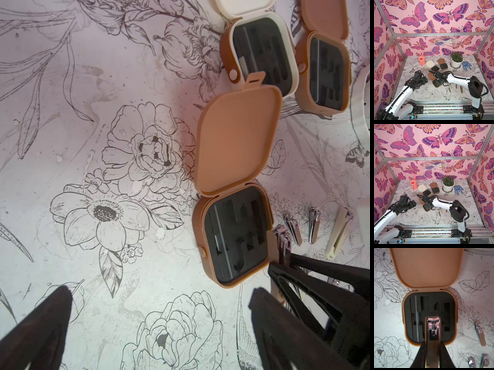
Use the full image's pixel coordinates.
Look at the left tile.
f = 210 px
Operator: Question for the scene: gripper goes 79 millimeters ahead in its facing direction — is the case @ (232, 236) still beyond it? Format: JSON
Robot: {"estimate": true}
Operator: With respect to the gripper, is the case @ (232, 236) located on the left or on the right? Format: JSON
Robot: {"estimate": "right"}
